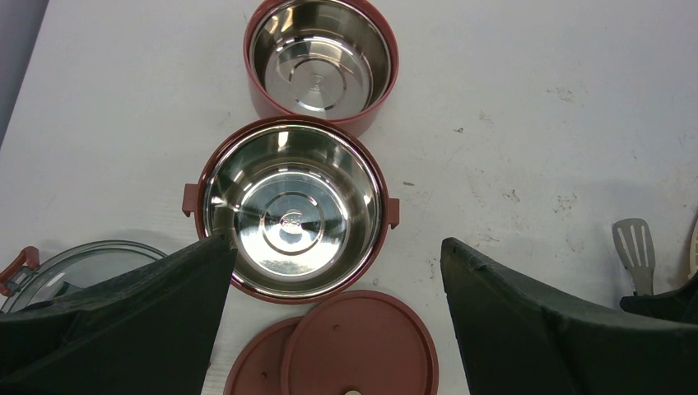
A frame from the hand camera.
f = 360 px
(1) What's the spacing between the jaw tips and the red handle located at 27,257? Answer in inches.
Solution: 11.3 inches.
